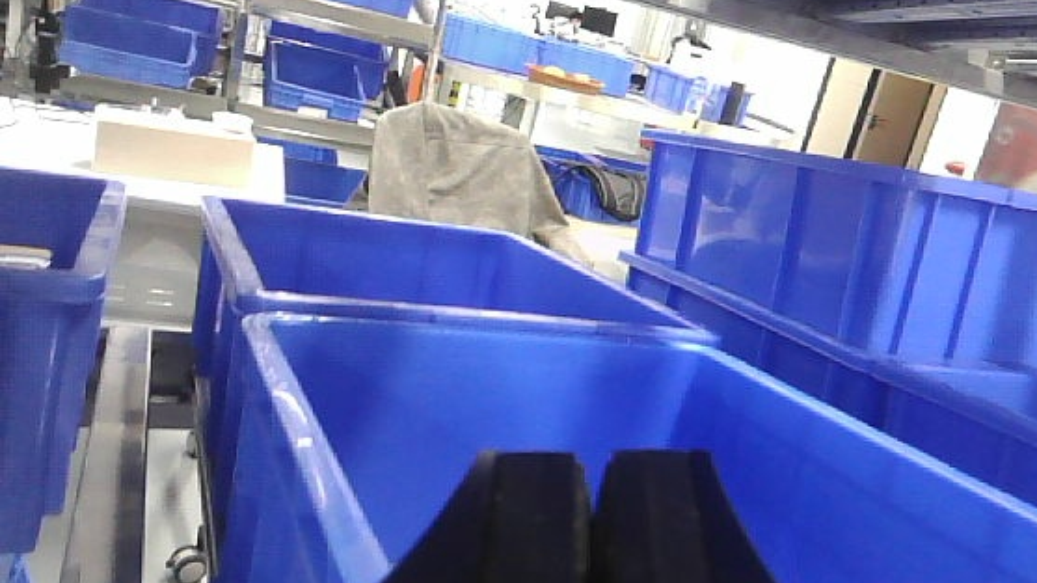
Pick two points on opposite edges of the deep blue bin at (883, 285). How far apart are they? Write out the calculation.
Real size ≈ 14.6 cm
Edges: (872, 350), (905, 171)
Size in the image = √((905 − 872)² + (350 − 171)²) = 182 px
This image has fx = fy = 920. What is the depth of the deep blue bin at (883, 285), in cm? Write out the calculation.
Depth = focal length × real size ÷ size in the image = 920 × 14.6 ÷ 182 = 73.8 cm
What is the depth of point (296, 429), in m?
0.352
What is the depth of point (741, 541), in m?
0.097
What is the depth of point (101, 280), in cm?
50.7
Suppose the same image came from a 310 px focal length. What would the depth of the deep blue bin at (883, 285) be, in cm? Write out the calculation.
Depth = focal length × real size ÷ size in the image = 310 × 14.6 ÷ 182 = 24.9 cm
